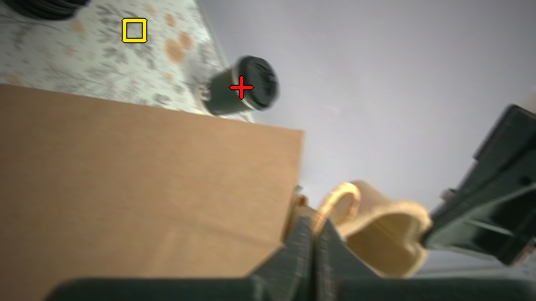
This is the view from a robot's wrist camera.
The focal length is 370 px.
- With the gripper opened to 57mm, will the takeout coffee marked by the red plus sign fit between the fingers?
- No
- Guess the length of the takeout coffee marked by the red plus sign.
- 132mm
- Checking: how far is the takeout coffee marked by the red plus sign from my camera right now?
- 580mm
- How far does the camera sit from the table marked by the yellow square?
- 546mm
